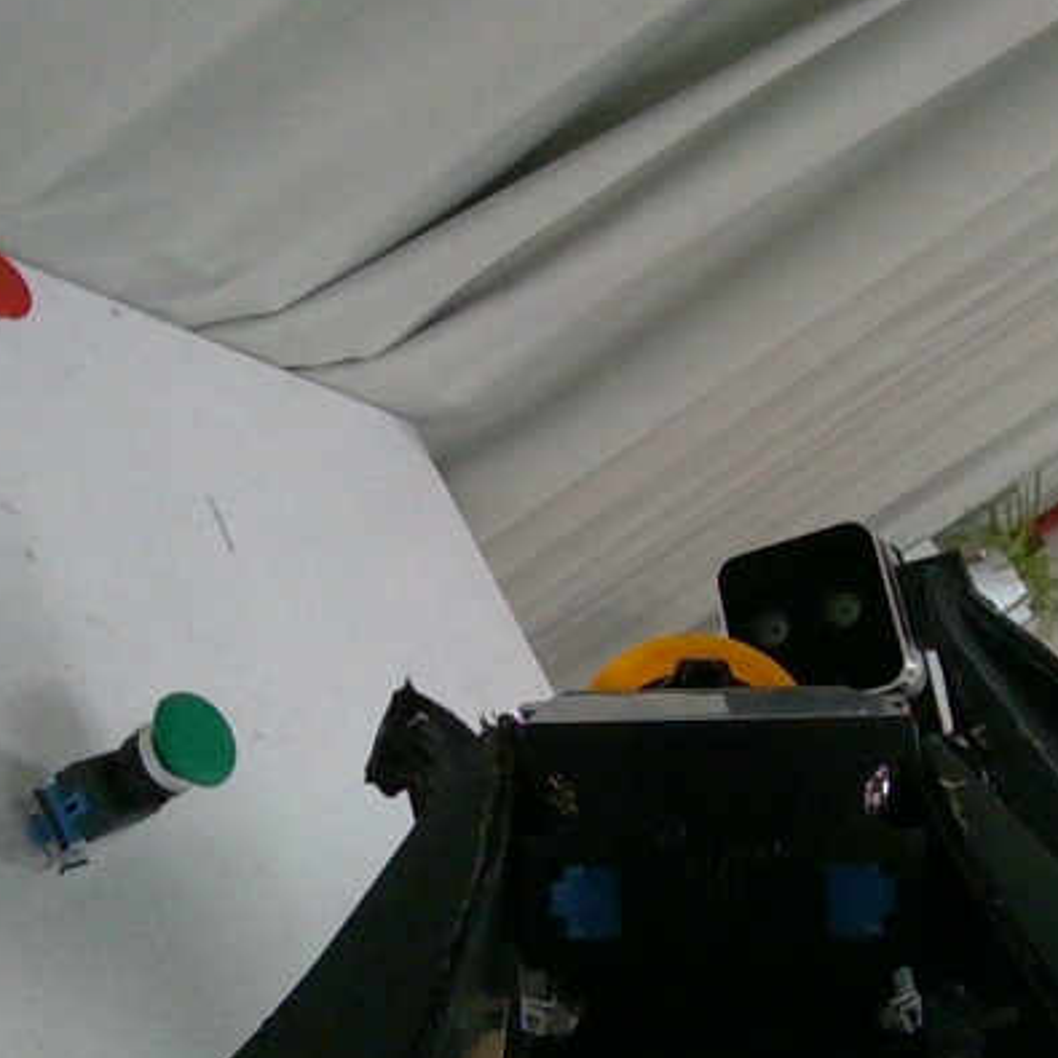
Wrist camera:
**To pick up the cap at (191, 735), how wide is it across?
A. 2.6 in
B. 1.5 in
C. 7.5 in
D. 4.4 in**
B. 1.5 in

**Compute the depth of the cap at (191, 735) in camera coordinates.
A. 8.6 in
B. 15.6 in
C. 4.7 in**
B. 15.6 in

